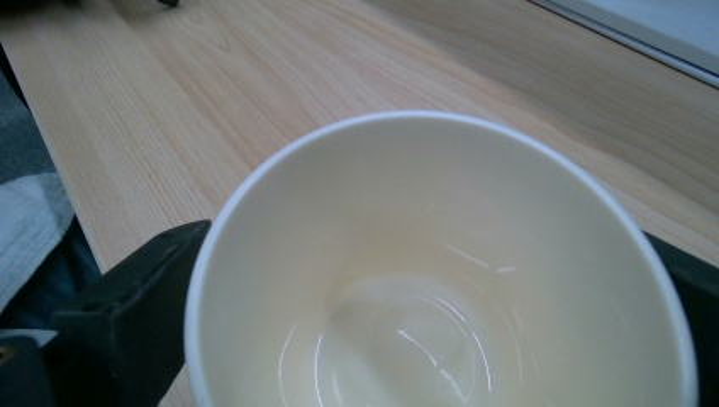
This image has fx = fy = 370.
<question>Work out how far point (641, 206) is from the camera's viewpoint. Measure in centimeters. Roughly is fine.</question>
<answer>17 cm</answer>
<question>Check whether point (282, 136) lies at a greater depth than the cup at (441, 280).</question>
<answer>yes</answer>
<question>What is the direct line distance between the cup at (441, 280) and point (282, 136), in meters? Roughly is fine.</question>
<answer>0.14 m</answer>
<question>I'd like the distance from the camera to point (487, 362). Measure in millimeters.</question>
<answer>100 mm</answer>
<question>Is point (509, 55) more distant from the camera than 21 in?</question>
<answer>no</answer>
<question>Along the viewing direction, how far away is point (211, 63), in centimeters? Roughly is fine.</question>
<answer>25 cm</answer>
